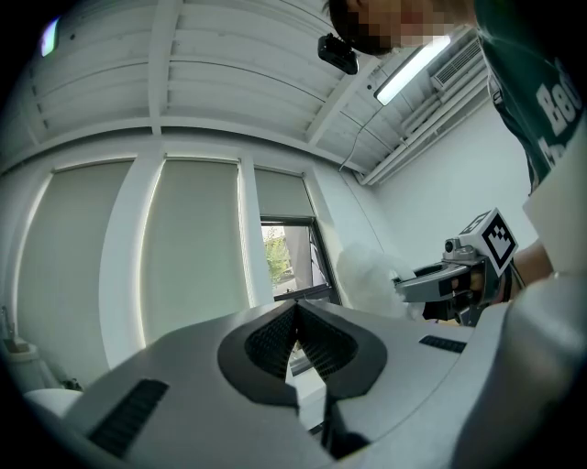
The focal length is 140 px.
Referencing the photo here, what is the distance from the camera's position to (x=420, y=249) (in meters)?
1.73

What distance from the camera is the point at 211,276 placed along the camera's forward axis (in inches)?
33.83

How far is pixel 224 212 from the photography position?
1.09 m

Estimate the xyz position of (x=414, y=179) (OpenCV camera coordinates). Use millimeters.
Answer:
(1967, -901, 1797)

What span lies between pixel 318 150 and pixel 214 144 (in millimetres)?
1239

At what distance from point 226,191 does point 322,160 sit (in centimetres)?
146.7

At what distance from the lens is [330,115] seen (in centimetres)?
121.6

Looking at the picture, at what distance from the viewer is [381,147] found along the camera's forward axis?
194.4 centimetres

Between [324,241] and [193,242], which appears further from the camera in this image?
[324,241]

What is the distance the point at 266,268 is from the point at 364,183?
223.2 centimetres

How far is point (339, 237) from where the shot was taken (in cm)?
133.2

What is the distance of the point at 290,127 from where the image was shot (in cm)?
143.7

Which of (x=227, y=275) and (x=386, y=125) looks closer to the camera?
(x=227, y=275)

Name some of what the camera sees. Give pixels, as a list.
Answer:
- duster (367, 272)

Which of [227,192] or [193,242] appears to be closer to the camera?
[193,242]

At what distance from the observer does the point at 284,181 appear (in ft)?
5.30

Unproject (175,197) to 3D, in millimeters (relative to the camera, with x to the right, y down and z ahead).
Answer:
(-1003, -308, 927)

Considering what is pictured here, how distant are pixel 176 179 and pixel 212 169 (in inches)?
14.06
